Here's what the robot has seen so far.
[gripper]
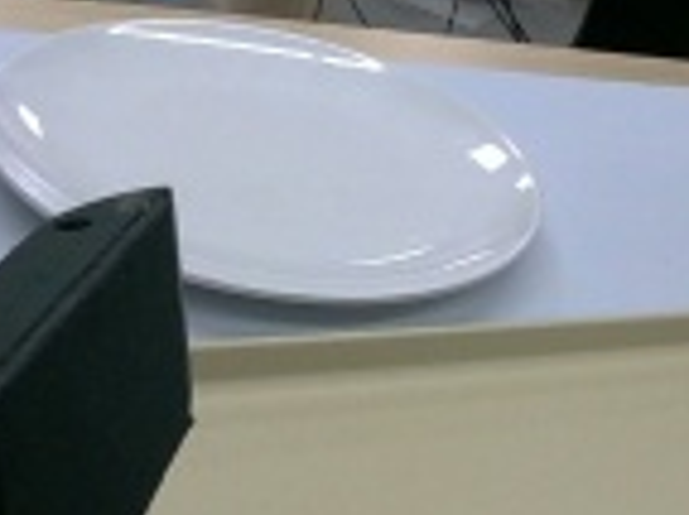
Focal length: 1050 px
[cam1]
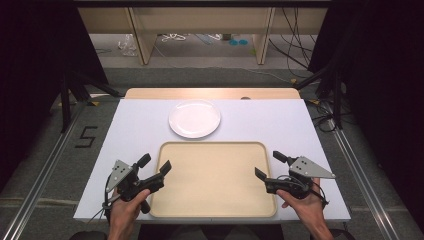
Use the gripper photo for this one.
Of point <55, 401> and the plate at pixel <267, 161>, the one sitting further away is the plate at pixel <267, 161>.
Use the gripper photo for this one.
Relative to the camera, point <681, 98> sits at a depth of 60.3 cm.
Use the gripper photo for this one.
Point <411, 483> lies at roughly 28.1 cm from the camera.
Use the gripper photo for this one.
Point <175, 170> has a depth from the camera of 38.5 cm.
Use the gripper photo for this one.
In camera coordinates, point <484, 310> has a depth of 36.2 cm.
